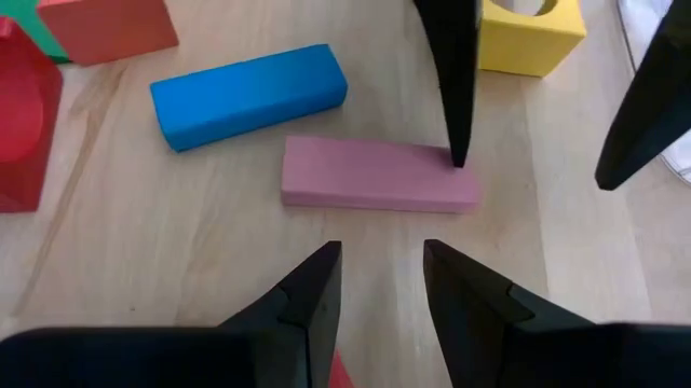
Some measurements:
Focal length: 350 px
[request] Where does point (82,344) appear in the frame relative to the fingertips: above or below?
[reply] below
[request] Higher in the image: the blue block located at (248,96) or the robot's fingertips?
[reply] the blue block located at (248,96)
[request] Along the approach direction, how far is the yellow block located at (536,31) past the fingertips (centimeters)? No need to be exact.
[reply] 8 centimeters
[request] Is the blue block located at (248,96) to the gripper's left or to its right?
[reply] left
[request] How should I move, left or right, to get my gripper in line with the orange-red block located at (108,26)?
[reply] left
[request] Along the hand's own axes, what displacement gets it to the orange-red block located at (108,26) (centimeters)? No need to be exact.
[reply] left: 10 centimeters, up: 7 centimeters, forward: 5 centimeters
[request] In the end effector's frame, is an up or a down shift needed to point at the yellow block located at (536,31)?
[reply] up
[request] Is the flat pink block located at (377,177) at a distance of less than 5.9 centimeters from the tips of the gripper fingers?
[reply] yes
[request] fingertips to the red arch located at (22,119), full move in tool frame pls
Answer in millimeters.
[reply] left: 127 millimeters, up: 37 millimeters, forward: 29 millimeters
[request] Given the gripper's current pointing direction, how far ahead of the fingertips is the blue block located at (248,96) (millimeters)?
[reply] 46 millimeters
